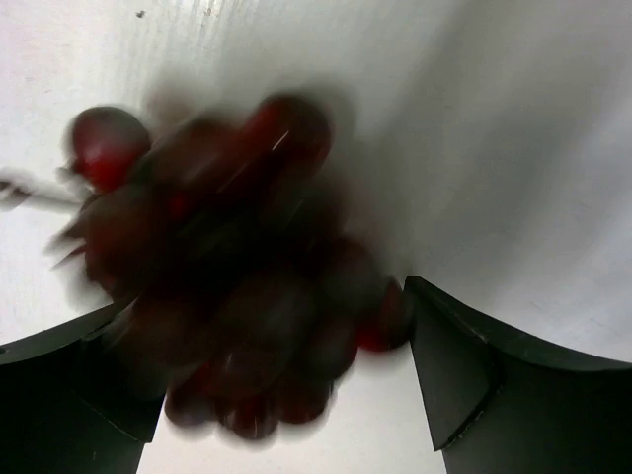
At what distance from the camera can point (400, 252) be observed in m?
0.136

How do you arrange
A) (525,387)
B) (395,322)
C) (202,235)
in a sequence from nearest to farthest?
(525,387) < (202,235) < (395,322)

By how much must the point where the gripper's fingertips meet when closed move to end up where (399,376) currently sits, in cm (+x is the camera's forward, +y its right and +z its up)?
(2.2, 4.6, -4.3)

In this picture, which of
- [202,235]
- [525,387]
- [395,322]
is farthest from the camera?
[395,322]

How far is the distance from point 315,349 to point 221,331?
28mm

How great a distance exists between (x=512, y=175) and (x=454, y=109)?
2.7cm

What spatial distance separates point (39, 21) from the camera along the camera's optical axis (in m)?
0.100

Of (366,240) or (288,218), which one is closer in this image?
(288,218)

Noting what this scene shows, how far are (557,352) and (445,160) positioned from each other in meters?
0.058

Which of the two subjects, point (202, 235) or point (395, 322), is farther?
point (395, 322)

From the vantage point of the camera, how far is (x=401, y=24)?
0.295 feet

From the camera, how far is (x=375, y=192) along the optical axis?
0.121 m

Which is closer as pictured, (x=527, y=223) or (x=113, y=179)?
(x=113, y=179)

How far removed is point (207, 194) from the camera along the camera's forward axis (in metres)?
0.087

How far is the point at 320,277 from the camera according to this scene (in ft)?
0.350

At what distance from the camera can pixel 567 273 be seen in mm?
132

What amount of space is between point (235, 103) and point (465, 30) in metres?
0.061

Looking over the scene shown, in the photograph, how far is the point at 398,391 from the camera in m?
0.178

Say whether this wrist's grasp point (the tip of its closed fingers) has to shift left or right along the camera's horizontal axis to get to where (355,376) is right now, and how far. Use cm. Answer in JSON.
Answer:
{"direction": "right", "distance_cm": 2.7}

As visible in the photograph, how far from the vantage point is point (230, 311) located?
90 mm

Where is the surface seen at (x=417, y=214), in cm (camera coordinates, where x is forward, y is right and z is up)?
(12.5, 3.5, 0.8)

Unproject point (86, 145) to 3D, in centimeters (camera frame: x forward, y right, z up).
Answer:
(9.0, -5.2, 2.2)

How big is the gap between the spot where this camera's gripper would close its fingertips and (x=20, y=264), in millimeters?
125

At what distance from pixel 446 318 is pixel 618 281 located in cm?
7.5

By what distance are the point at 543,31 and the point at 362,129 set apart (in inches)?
1.84

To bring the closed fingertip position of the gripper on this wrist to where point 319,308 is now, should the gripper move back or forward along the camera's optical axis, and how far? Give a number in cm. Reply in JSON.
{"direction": "back", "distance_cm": 4.5}

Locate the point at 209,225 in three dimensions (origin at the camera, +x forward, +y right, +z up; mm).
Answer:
(89, -23, 3)
